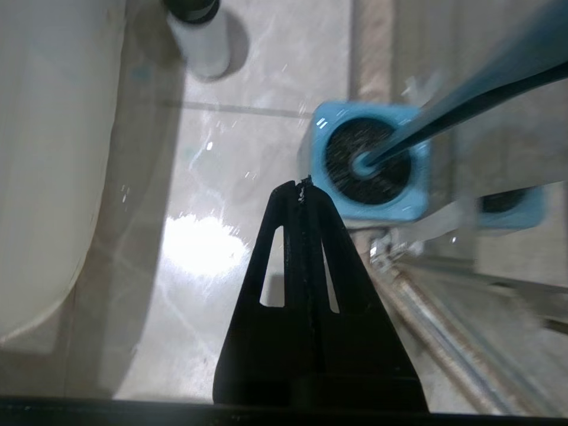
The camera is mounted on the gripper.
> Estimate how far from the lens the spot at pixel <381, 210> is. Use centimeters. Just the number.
34.8
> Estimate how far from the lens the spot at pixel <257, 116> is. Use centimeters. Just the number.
49.6
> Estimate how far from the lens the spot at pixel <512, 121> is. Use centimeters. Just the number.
26.4
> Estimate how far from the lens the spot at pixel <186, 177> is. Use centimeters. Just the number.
48.4
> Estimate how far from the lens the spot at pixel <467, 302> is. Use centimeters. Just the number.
46.2
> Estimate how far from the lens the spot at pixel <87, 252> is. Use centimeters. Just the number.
46.9
